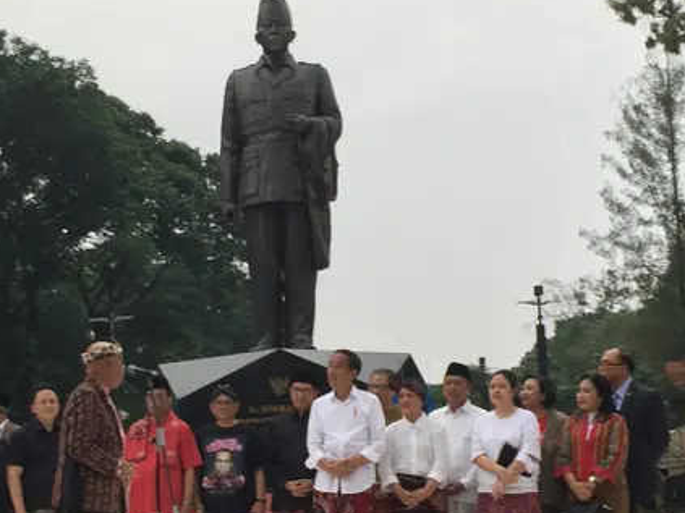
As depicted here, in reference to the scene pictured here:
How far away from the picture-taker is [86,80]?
3475 cm

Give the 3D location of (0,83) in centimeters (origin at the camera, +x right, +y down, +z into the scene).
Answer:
(-749, -380, 3316)

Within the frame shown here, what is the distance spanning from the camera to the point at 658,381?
30509 mm

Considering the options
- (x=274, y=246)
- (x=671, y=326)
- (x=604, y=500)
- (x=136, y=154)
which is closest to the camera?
(x=604, y=500)

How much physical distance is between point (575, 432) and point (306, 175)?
408 centimetres

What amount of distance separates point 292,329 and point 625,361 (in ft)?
12.4

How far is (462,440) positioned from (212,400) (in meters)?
2.10

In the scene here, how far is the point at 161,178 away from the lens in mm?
38352

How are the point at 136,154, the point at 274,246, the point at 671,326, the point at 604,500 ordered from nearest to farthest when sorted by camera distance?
1. the point at 604,500
2. the point at 274,246
3. the point at 671,326
4. the point at 136,154

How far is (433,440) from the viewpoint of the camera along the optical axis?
867cm

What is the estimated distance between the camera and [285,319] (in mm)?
12041

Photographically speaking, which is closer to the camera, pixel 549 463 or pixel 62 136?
pixel 549 463

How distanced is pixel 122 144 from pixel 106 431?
27.7 metres

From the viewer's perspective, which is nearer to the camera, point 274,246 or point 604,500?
point 604,500

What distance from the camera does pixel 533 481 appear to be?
27.6ft

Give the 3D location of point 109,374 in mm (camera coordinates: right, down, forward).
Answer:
(-1176, 596, 7621)

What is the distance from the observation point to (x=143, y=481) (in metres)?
9.26

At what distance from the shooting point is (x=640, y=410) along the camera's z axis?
338 inches

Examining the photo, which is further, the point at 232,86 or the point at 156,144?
the point at 156,144

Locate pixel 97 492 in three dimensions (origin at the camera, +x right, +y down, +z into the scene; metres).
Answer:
(-1.23, 1.19, 7.61)

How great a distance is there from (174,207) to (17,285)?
5024 millimetres

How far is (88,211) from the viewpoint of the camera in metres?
34.4

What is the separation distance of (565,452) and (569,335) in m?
34.0
